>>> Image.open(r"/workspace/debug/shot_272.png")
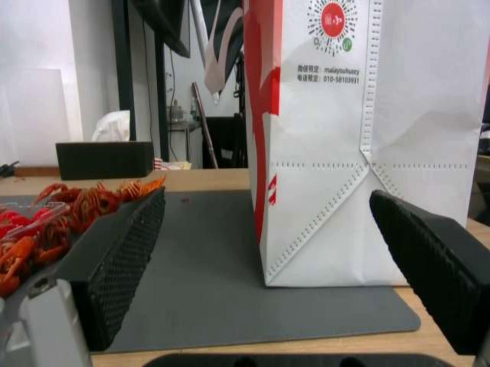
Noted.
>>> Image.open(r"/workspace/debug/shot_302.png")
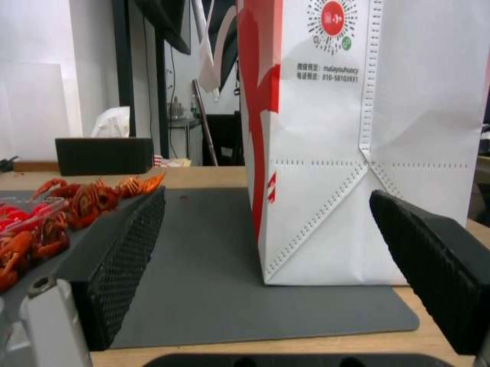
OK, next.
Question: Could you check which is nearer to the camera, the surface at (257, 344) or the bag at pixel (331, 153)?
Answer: the surface at (257, 344)

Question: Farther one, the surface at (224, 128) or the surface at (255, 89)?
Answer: the surface at (224, 128)

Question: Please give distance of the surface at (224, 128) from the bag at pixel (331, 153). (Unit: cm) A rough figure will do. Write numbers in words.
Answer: two hundred sixty-five centimetres

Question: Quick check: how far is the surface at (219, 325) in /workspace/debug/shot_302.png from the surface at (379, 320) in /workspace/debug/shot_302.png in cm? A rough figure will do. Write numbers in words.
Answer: fourteen centimetres

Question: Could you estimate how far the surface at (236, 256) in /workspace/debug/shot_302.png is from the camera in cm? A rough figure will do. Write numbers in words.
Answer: thirty-one centimetres

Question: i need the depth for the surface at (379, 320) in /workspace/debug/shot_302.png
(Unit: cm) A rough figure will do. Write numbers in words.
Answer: twenty-one centimetres

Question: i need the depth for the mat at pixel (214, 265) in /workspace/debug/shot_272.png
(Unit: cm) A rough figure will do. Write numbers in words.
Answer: twenty-nine centimetres

